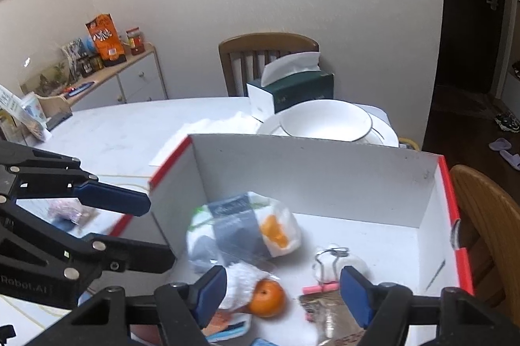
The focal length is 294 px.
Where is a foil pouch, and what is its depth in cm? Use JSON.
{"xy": [332, 318], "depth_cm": 21.3}
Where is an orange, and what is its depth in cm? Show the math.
Position in the image: (267, 297)
Opposite edges: (252, 293), (285, 306)
Span in the image = √((285 − 252)² + (306 − 293)²) = 35 px
Physical span ≈ 3.2 cm
Depth = focal length × physical span ÷ span in the image = 294 × 3.2 ÷ 35 = 26.9 cm
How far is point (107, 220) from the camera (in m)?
0.380
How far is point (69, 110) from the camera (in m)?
0.761
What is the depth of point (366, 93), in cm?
118.7
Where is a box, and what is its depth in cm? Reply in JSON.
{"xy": [450, 209], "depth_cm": 21.1}
